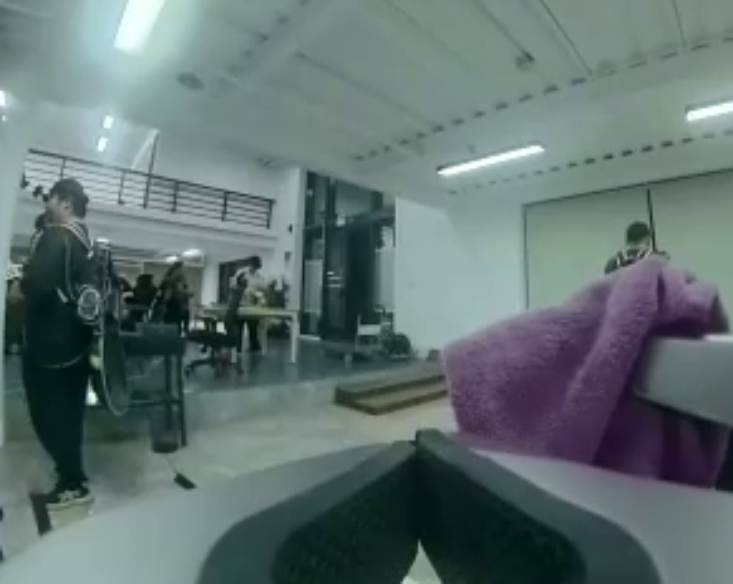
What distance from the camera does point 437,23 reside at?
1.932m

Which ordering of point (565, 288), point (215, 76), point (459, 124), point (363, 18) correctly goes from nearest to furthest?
point (363, 18)
point (215, 76)
point (459, 124)
point (565, 288)

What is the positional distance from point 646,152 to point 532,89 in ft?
6.522

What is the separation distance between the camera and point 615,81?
2.110m

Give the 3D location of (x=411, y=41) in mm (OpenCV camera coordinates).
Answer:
(267, -1595, 2113)

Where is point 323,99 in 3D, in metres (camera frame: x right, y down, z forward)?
(-0.369, -1.553, 2.857)

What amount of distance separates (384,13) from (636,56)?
5.709ft

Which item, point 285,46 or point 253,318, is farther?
point 253,318

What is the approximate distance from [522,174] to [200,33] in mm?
3865

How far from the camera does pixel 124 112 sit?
254.3 centimetres

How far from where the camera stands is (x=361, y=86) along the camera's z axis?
2666mm

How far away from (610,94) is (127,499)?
393.4cm

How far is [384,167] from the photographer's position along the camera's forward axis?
4.115 metres

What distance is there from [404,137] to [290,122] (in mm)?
1101

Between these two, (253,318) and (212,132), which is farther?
(253,318)

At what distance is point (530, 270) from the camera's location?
4.506 meters

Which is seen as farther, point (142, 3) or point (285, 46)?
point (285, 46)

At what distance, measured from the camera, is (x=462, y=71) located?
7.885 ft

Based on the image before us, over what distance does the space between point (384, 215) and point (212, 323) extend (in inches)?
108.83

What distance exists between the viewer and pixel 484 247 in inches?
190.69

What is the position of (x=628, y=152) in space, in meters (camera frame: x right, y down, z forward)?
(2.894, -1.513, 3.477)

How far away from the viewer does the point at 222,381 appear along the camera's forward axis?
12.020ft

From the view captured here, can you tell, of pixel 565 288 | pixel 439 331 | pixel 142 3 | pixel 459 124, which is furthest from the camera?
pixel 439 331
